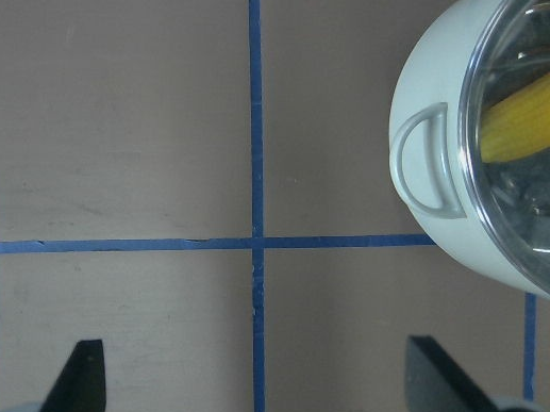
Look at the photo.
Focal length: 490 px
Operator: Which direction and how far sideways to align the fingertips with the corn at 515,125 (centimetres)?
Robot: Right: 19.8 cm.
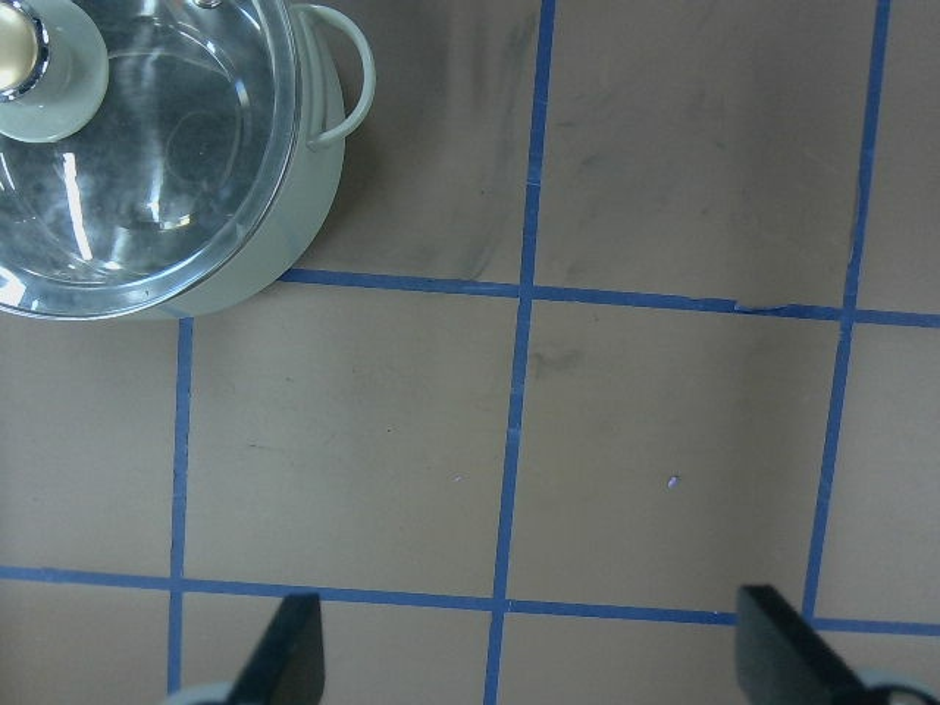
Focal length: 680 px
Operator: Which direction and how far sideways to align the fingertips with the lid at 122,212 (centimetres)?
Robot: Left: 20.8 cm.
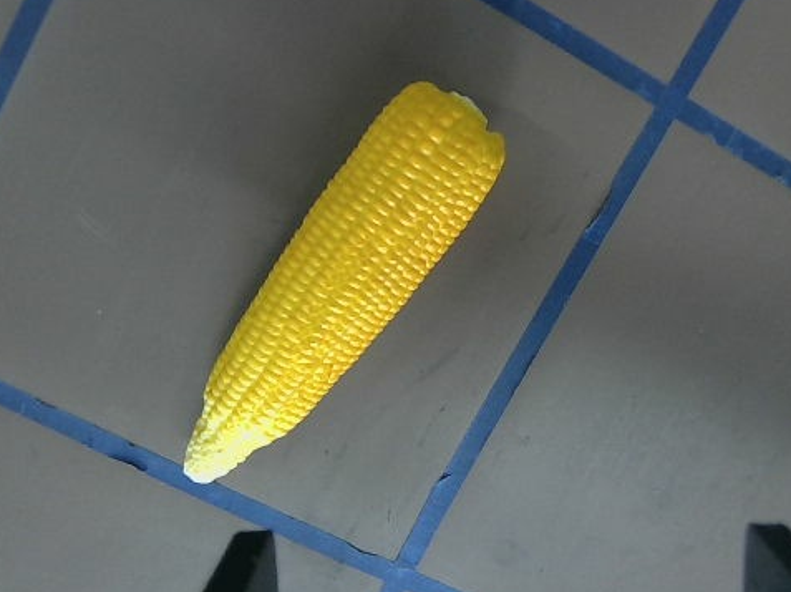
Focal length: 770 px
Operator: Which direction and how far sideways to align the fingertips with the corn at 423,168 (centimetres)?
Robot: Left: 2.0 cm.
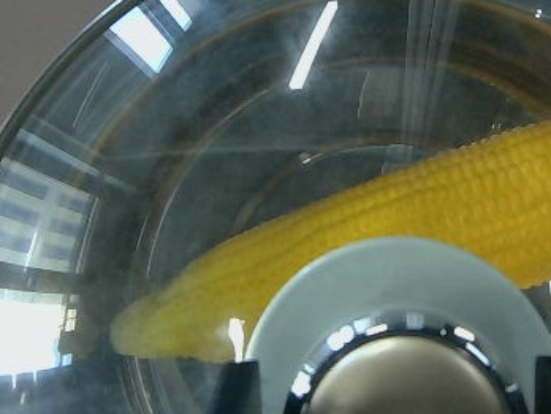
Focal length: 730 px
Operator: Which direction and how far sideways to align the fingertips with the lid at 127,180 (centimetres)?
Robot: Left: 8.0 cm.
